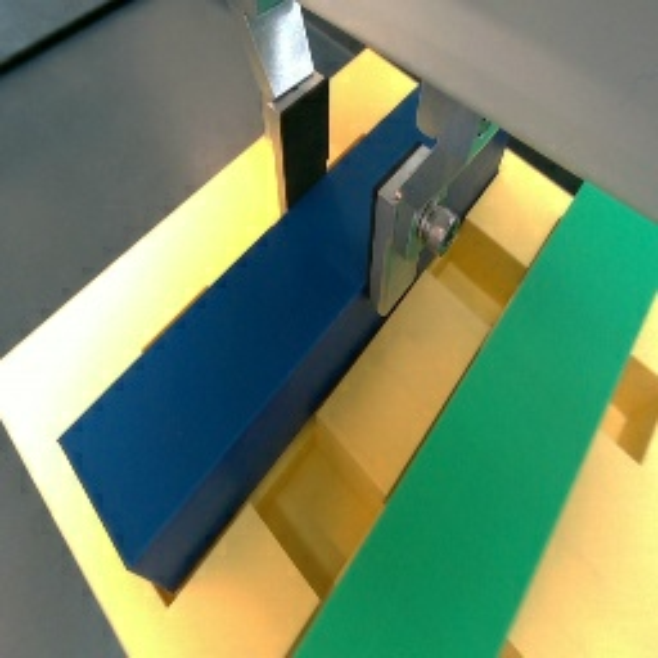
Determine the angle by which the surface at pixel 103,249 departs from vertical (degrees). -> 90
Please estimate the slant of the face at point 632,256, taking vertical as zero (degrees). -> 89
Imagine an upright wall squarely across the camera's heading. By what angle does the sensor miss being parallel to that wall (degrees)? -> 59
